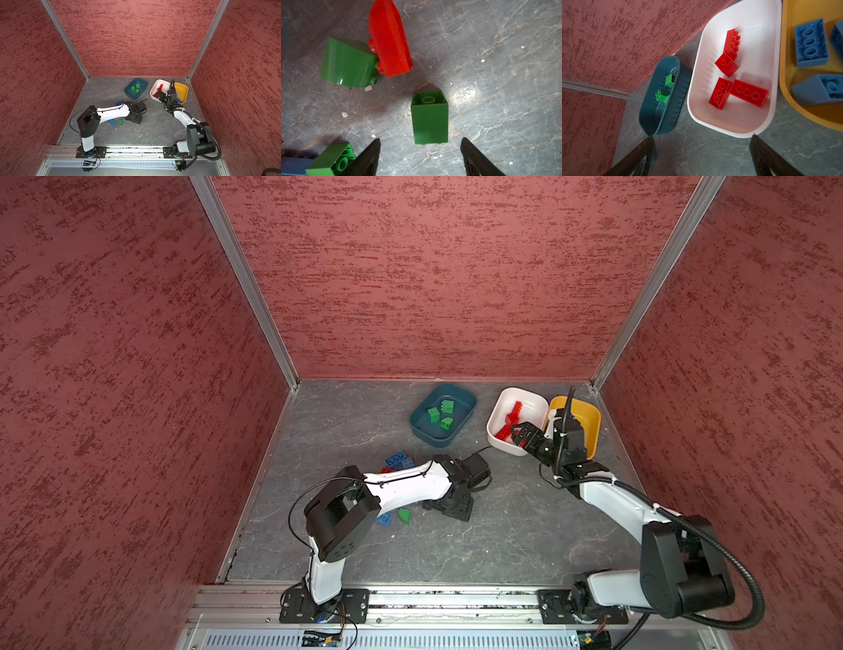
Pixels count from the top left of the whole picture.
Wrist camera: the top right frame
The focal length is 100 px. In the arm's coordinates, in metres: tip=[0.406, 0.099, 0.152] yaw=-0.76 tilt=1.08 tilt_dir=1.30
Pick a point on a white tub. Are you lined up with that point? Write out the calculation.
White tub: at (751, 38)
Spot straight below the gripper: (731, 138)
Error right in the picture ~ 0.053 m
Error up in the picture ~ 0.200 m
Picture right, in the arm's axes = (cos(yaw), sin(yaw)) = (cos(-0.76), sin(-0.76)) = (0.725, -0.689)
Picture up, in the arm's axes = (-sin(yaw), cos(yaw)) = (0.689, 0.725)
Move = error right * picture right + error up * picture up = 0.053 * (0.725, -0.689) + 0.200 * (0.689, 0.725) = (0.176, 0.108) m
Target = tip + move = (0.406, 0.099) + (0.176, 0.108) = (0.582, 0.207) m
Distance to move = sqrt(0.176**2 + 0.108**2) = 0.206 m
Lined up (within 0.02 m)? 0.206 >= 0.02, so no
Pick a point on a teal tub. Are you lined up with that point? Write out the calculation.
Teal tub: at (677, 97)
Spot straight below the gripper: (731, 138)
Error right in the picture ~ -0.167 m
Error up in the picture ~ 0.099 m
Picture right, in the arm's axes = (cos(yaw), sin(yaw)) = (cos(-0.76), sin(-0.76)) = (0.725, -0.689)
Picture up, in the arm's axes = (-sin(yaw), cos(yaw)) = (0.689, 0.725)
Move = error right * picture right + error up * picture up = -0.167 * (0.725, -0.689) + 0.099 * (0.689, 0.725) = (-0.053, 0.187) m
Target = tip + move = (0.406, 0.099) + (-0.053, 0.187) = (0.353, 0.286) m
Distance to move = sqrt((-0.053)**2 + 0.187**2) = 0.194 m
Lined up (within 0.02 m)? 0.194 >= 0.02, so no
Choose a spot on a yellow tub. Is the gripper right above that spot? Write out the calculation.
Yellow tub: at (787, 45)
Spot straight below the gripper: (731, 138)
Error right in the picture ~ 0.096 m
Error up in the picture ~ 0.114 m
Picture right, in the arm's axes = (cos(yaw), sin(yaw)) = (cos(-0.76), sin(-0.76)) = (0.725, -0.689)
Picture up, in the arm's axes = (-sin(yaw), cos(yaw)) = (0.689, 0.725)
Move = error right * picture right + error up * picture up = 0.096 * (0.725, -0.689) + 0.114 * (0.689, 0.725) = (0.148, 0.017) m
Target = tip + move = (0.406, 0.099) + (0.148, 0.017) = (0.554, 0.116) m
Distance to move = sqrt(0.148**2 + 0.017**2) = 0.149 m
Lined up (within 0.02 m)? 0.149 >= 0.02, so no
